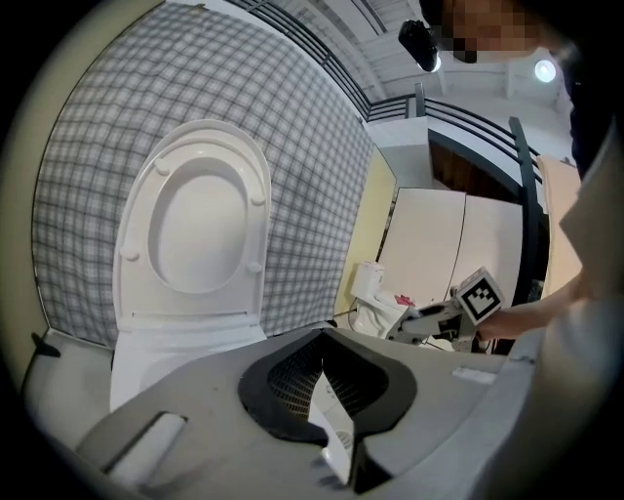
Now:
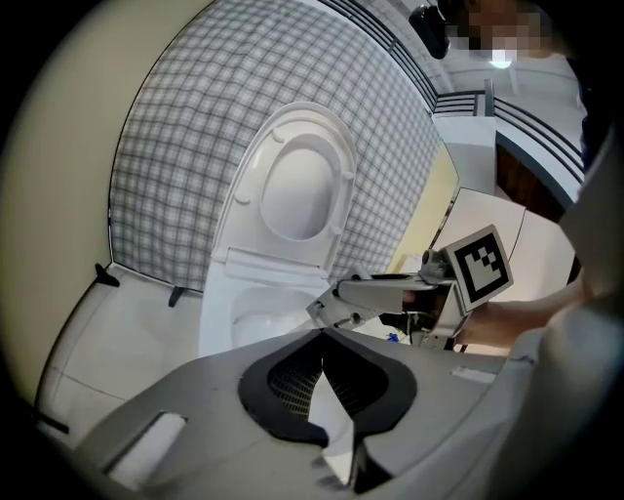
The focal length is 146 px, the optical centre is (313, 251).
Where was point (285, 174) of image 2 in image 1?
[182, 211]
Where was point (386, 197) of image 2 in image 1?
[322, 211]
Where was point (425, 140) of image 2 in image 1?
[357, 147]
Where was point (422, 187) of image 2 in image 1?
[360, 195]
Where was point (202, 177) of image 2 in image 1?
[112, 223]
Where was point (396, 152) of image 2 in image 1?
[326, 164]
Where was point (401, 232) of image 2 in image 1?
[346, 243]
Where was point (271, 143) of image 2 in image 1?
[155, 177]
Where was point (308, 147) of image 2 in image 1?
[209, 173]
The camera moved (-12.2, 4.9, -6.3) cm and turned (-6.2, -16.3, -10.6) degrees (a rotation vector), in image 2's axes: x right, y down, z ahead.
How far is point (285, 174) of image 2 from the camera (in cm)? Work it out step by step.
Match in image 1: (182, 211)
Lens distortion: too large to triangulate
Estimated depth ~ 41.4 cm
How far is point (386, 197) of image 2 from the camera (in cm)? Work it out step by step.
Match in image 1: (322, 211)
Lens distortion: too large to triangulate
Estimated depth ~ 89.3 cm
